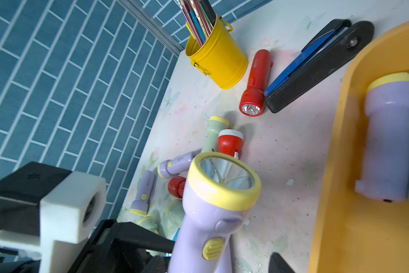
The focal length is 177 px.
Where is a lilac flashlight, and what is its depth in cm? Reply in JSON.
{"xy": [390, 139], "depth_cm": 17.9}
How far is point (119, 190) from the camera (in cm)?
71.7
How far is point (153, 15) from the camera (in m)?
0.682
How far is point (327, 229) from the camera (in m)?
0.166
